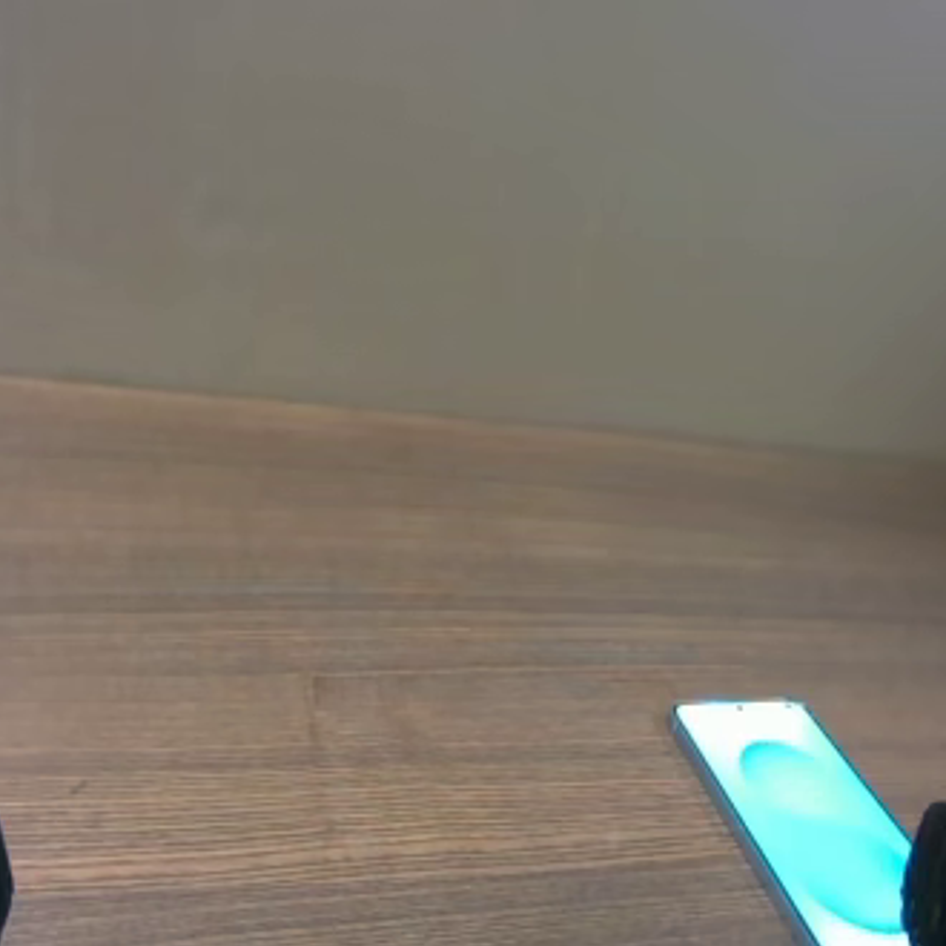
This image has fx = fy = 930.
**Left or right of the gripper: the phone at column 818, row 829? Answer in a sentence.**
For alignment with the phone at column 818, row 829, the direction of travel is right.

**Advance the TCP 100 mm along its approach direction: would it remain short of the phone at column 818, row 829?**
Yes

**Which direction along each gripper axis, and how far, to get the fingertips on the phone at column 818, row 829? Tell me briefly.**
You'd move 134 mm right, 193 mm down and 197 mm forward.

